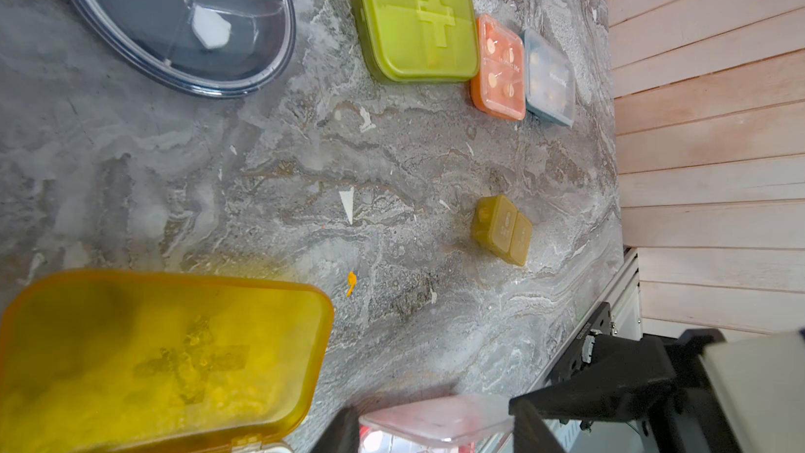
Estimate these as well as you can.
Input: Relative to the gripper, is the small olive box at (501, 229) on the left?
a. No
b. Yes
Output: a
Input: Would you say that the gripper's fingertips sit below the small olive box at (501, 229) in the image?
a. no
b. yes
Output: b
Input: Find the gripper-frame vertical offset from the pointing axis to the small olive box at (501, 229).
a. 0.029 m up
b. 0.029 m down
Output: b
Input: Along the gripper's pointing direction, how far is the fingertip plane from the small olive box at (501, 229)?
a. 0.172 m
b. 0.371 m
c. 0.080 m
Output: a
